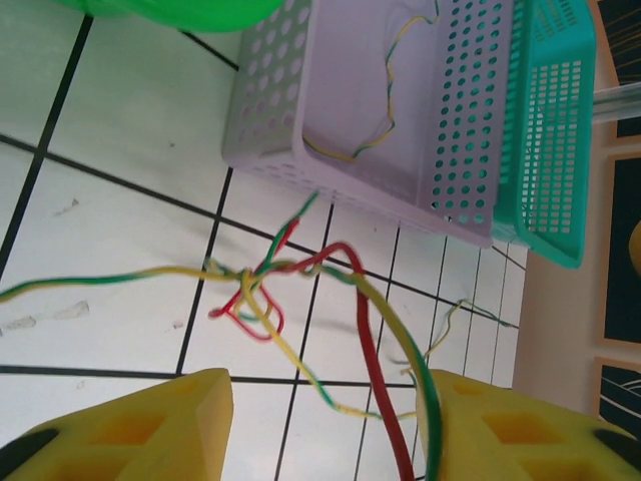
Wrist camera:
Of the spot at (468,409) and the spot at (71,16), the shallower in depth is the spot at (468,409).
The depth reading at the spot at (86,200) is 7.9 inches.
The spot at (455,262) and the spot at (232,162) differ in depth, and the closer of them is the spot at (232,162).
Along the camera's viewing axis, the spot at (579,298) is 26.1 inches out.
